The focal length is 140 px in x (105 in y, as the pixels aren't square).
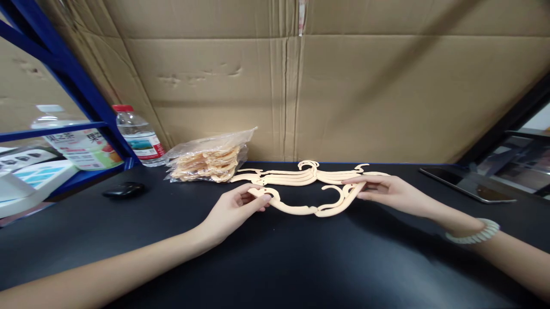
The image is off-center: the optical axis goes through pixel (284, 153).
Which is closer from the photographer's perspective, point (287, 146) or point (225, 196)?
point (225, 196)

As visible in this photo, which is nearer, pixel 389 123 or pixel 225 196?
pixel 225 196

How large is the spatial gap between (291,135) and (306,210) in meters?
0.28

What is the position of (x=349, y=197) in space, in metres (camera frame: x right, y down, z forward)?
(0.122, 0.109, 0.257)

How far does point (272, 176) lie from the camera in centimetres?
37.1

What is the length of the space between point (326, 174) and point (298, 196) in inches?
4.80

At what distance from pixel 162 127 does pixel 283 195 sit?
1.543 feet

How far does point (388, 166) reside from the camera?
1.561 feet

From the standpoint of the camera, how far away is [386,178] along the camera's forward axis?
0.778 ft

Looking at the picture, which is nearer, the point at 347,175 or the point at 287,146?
the point at 347,175

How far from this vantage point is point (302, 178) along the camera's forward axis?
14.26 inches

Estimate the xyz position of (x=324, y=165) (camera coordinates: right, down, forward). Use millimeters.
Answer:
(131, 50, 449)

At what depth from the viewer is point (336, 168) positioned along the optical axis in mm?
430

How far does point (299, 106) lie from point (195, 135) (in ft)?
1.16

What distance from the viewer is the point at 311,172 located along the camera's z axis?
1.279ft

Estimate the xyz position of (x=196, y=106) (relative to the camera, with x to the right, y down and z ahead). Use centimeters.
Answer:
(-26.2, -18.8, 40.3)

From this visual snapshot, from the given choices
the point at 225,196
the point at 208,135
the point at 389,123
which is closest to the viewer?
the point at 225,196

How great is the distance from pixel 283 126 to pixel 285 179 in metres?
0.21

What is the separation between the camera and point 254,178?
0.36 m

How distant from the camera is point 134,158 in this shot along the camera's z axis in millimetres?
435

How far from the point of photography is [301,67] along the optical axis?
1.083 ft

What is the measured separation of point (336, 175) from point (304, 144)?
16.0 centimetres

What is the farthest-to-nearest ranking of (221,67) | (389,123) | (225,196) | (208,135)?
(208,135) > (389,123) > (221,67) > (225,196)
